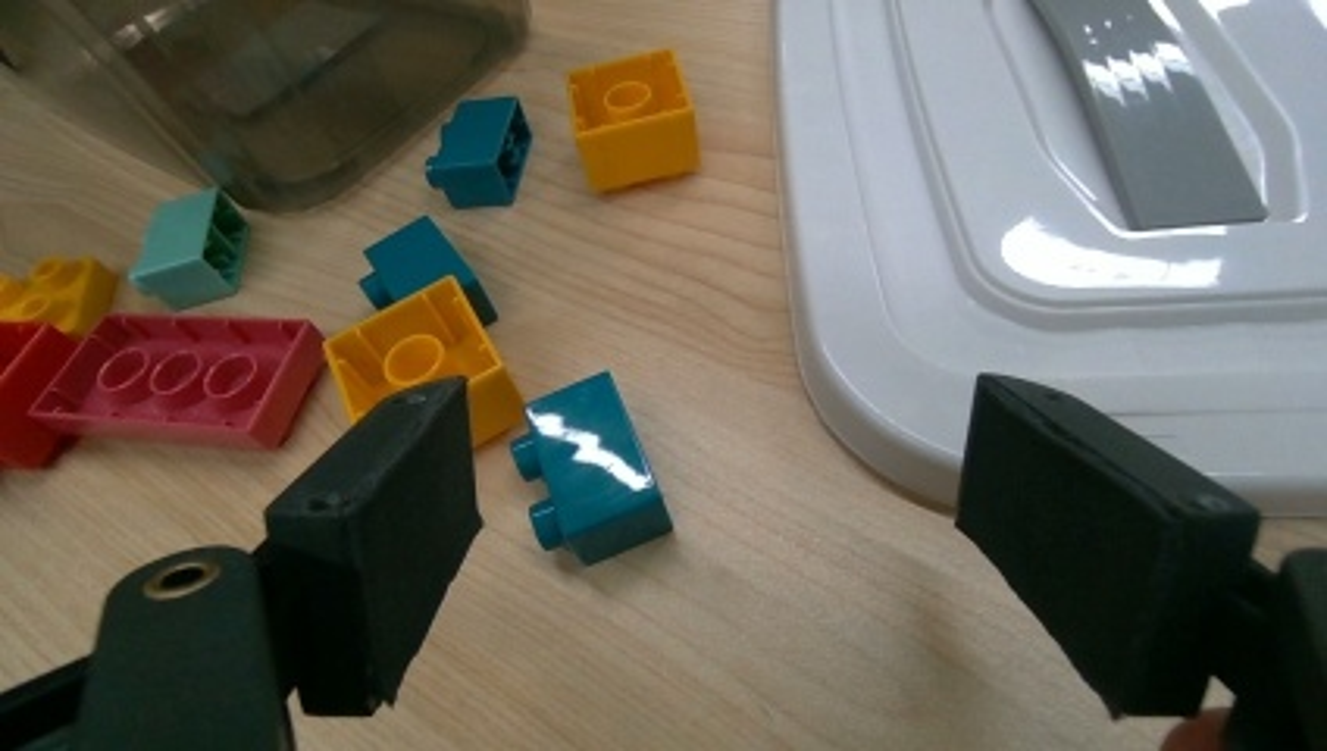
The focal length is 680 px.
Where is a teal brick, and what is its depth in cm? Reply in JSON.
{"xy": [596, 467], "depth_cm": 12.8}
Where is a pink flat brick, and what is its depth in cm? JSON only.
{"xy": [179, 380], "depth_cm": 16.9}
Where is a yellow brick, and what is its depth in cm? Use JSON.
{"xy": [420, 358], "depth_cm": 14.6}
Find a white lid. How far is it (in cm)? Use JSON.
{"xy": [1062, 220], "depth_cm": 15.2}
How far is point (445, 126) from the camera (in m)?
0.201
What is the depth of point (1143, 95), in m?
0.168
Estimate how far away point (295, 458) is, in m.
0.159
